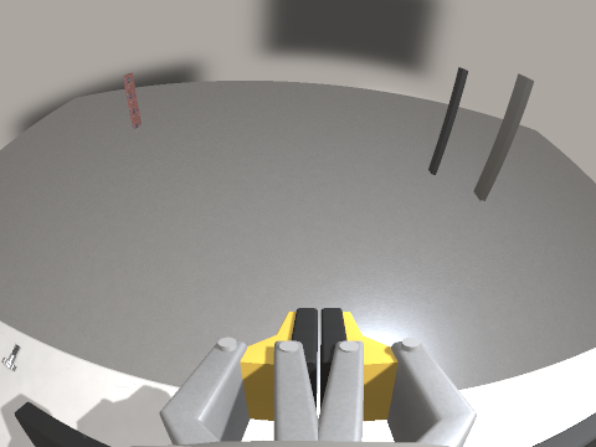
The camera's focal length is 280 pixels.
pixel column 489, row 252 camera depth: 1.42m
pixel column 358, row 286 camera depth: 1.23m
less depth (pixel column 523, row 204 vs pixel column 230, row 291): pixel column 230, row 291
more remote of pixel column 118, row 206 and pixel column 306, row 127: pixel column 306, row 127
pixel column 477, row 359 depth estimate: 0.94m
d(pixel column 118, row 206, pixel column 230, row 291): 1.02m
